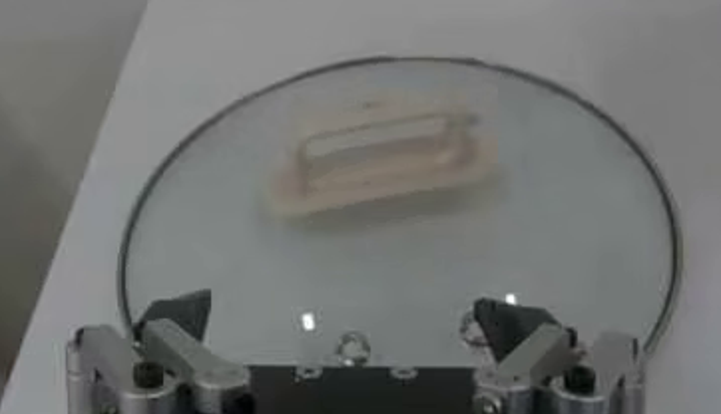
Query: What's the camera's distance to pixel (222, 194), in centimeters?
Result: 37 cm
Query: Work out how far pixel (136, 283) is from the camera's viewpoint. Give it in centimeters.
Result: 33 cm
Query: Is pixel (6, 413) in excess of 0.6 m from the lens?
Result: no
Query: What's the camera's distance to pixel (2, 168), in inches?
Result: 28 in
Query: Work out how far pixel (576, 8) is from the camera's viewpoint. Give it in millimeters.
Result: 475 mm
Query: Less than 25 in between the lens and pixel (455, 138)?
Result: yes
